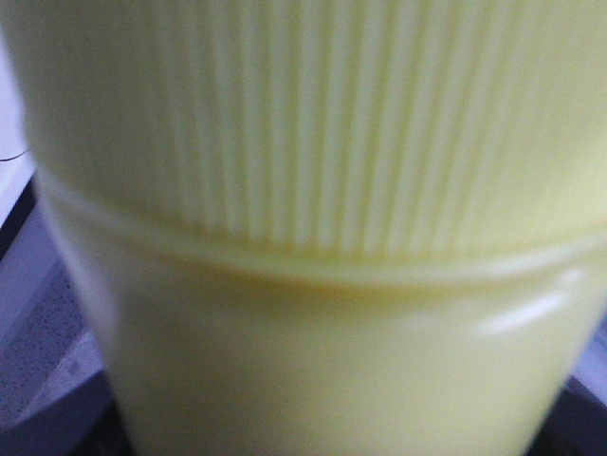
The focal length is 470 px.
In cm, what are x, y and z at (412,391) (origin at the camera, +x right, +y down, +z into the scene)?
(1.1, 1.7, 4.5)

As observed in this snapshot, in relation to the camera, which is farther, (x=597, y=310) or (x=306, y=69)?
(x=597, y=310)

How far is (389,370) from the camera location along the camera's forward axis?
45 mm

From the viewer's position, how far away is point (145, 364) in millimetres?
47

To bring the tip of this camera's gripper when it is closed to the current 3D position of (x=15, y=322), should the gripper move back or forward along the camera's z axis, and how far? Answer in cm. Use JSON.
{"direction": "forward", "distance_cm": 22.1}

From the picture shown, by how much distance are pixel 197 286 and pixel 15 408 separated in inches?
14.29

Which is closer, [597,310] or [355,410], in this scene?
[355,410]

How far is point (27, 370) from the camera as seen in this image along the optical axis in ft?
1.072

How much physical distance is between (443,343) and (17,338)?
0.362 metres

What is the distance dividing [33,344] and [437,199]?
13.75 inches

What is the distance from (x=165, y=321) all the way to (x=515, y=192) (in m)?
0.042

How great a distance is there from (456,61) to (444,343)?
1.11 inches

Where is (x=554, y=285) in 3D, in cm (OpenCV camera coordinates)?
(3.4, 0.9, 6.3)

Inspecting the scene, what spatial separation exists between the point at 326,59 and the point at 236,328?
1.08 inches

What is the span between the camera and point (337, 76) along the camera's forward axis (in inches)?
1.78

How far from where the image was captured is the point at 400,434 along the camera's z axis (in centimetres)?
4.5

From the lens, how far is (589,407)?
0.045m

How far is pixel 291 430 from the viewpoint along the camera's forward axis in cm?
4.2

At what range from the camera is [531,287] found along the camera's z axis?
2.35 inches

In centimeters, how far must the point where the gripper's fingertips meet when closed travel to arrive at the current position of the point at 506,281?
6.7

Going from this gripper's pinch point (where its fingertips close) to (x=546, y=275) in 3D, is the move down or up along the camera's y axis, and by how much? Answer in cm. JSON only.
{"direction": "up", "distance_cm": 2.4}

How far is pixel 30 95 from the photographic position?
0.062 meters

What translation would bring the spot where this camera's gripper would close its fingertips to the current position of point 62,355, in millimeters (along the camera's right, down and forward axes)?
(-166, 63, 205)

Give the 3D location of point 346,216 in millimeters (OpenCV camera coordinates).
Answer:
(5, 0, 52)
